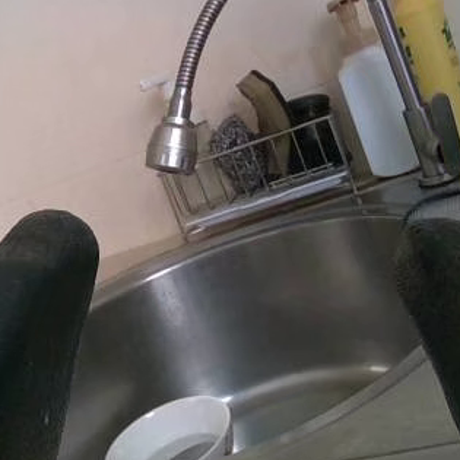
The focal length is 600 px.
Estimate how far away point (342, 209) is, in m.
0.564
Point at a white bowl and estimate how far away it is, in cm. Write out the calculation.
Position in the image: (168, 440)
Edges: (105, 456), (232, 421)
Apparent size = √((232 - 105)² + (456 - 421)²) = 132 px
Actual size ≈ 11.7 cm
Depth = focal length · actual size / apparent size = 600 · 11.7 / 132 = 53.2 cm
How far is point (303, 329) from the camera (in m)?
0.580
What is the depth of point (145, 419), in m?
0.558
